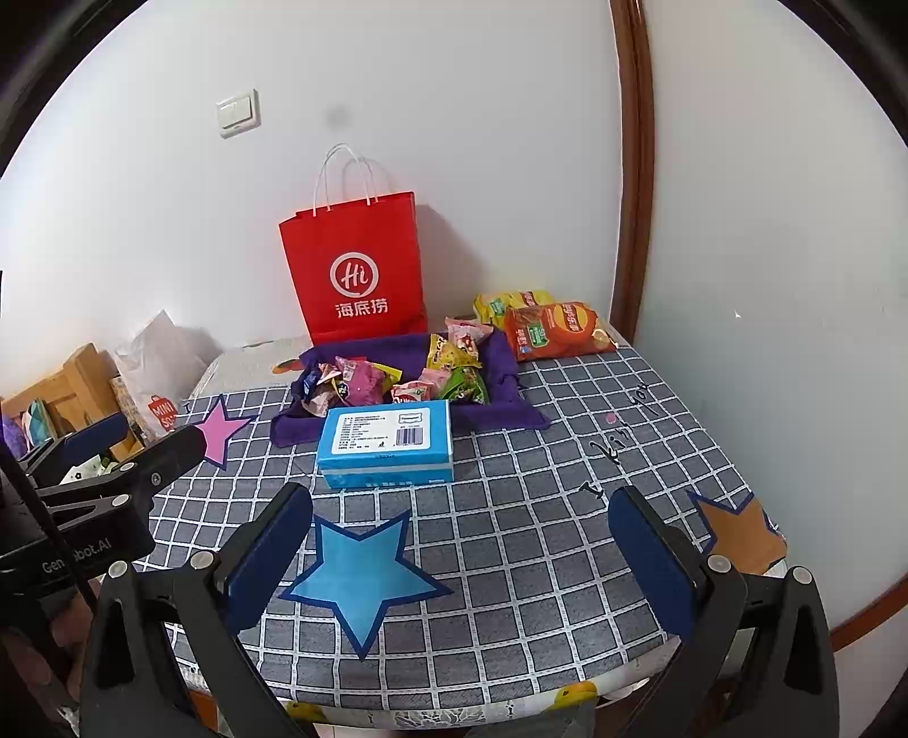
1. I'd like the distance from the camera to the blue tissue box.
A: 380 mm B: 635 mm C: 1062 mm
A
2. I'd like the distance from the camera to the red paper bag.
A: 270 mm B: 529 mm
B
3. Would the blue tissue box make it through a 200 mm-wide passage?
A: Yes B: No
A
